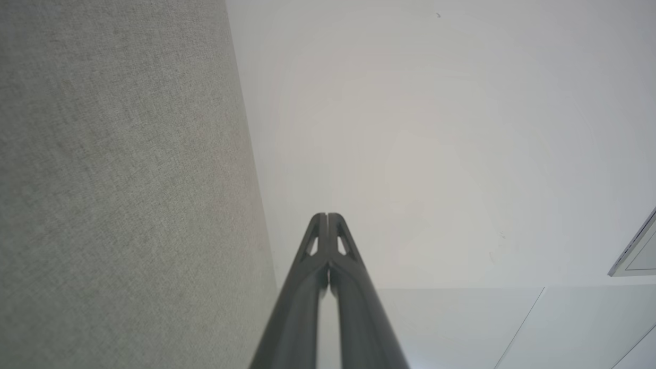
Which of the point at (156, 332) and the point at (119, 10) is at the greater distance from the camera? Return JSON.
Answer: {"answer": "point at (156, 332)"}
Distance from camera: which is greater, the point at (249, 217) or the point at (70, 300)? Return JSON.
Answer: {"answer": "point at (249, 217)"}
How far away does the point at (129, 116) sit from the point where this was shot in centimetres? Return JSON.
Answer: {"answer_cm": 16.7}
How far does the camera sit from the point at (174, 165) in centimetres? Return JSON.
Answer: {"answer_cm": 21.2}
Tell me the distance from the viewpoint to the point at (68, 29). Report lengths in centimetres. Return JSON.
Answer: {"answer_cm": 12.6}
